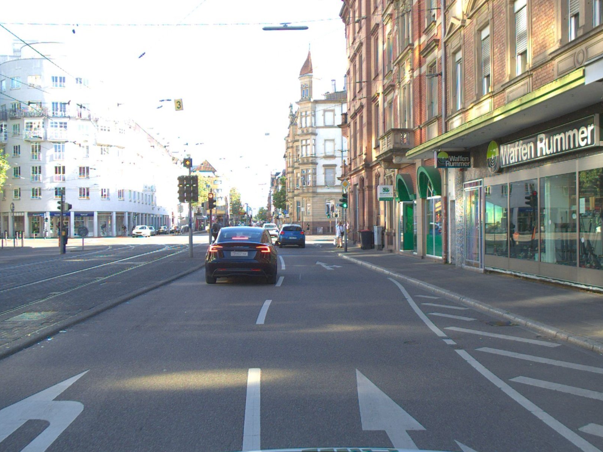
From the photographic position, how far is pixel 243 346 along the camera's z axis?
25.3ft

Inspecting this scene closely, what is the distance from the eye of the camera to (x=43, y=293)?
1326 cm

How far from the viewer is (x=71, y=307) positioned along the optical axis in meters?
10.7

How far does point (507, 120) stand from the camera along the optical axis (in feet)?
45.3

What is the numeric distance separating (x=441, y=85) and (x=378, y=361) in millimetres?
17763

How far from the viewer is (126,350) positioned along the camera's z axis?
7.54 meters

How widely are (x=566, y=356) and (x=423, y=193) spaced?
17794 mm

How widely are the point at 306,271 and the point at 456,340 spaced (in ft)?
40.3

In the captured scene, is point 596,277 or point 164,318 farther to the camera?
point 596,277

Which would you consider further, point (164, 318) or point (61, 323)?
point (164, 318)

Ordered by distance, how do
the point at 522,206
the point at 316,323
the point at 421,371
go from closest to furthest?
the point at 421,371 < the point at 316,323 < the point at 522,206

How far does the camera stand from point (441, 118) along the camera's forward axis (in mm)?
22744

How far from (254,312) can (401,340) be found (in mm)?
3471

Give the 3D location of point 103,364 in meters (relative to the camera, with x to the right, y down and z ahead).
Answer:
(-2.13, 1.43, 6.64)

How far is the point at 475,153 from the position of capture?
1856 centimetres

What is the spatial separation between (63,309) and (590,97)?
1028 centimetres

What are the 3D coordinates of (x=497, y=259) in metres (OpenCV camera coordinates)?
(5.49, 0.89, 16.91)

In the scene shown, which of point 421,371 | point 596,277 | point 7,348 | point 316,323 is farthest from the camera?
point 596,277

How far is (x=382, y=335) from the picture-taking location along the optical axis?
8.57 m

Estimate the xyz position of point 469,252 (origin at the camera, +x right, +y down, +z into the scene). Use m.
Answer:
(5.42, 0.82, 19.49)

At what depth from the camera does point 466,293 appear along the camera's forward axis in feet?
42.6

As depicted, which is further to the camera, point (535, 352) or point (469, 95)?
point (469, 95)

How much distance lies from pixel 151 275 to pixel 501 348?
40.0 feet
